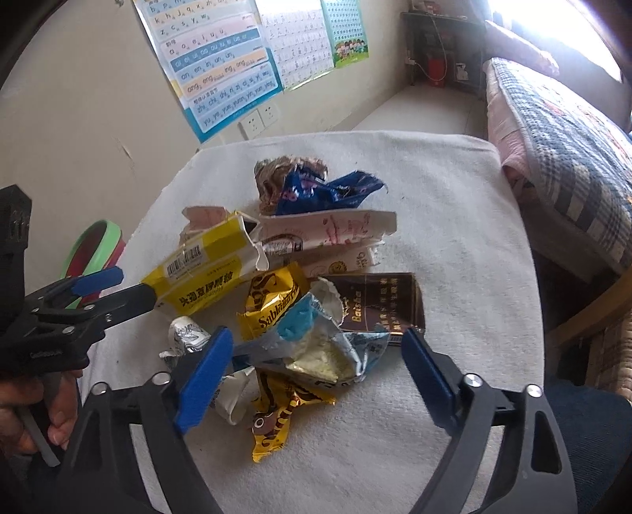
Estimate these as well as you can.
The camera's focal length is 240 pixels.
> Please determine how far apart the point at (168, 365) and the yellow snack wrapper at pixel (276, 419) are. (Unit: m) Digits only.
0.093
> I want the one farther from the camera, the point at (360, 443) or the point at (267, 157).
point at (267, 157)
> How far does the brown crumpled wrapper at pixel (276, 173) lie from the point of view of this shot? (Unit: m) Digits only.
0.215
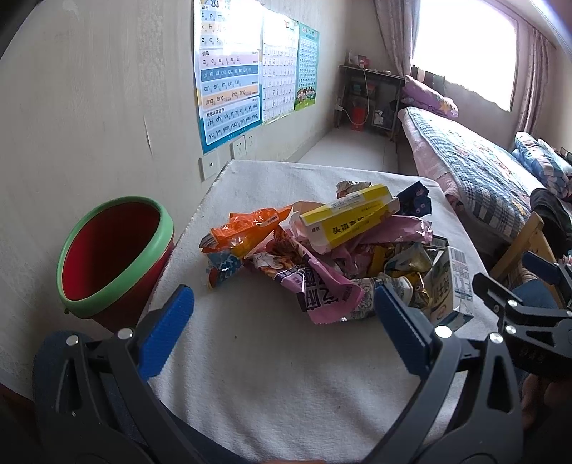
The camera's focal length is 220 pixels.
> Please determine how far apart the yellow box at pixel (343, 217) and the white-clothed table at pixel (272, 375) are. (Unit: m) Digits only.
0.191
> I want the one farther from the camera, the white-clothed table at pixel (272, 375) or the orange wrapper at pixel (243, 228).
orange wrapper
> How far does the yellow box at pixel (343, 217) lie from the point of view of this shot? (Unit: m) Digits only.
0.252
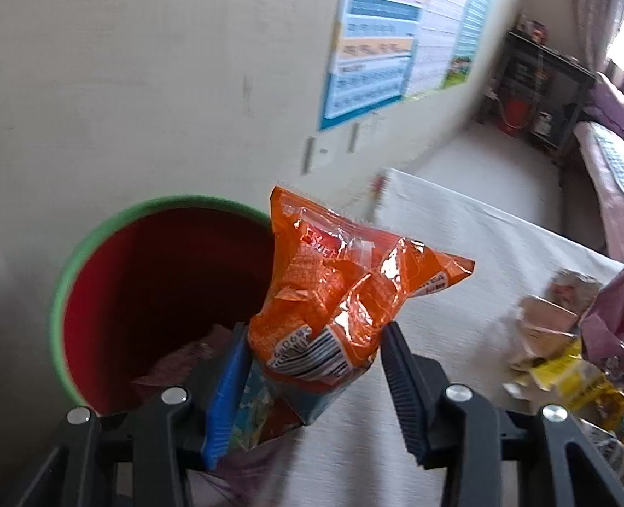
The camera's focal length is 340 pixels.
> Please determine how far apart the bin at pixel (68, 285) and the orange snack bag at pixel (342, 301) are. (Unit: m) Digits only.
0.257
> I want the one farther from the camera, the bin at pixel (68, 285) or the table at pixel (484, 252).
table
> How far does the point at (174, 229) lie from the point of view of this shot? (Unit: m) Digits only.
0.330
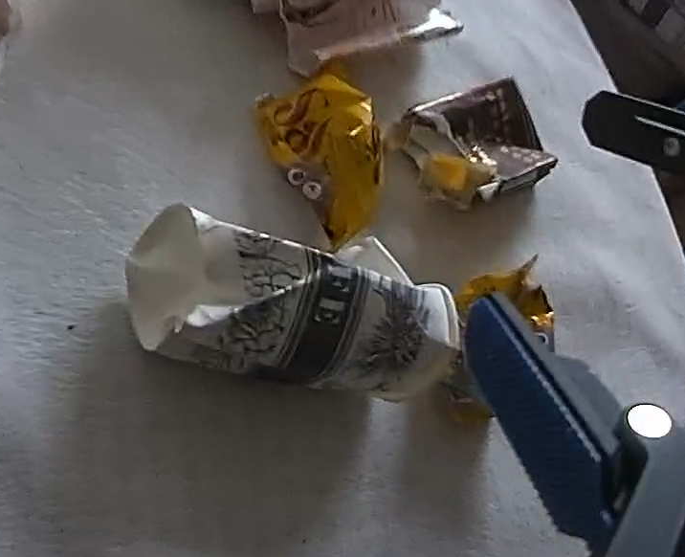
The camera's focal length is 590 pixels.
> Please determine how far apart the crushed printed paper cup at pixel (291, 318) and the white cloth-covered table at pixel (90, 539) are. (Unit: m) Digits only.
0.090
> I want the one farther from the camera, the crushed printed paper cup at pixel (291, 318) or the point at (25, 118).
point at (25, 118)
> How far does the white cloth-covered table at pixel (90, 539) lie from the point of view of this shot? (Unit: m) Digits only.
0.153
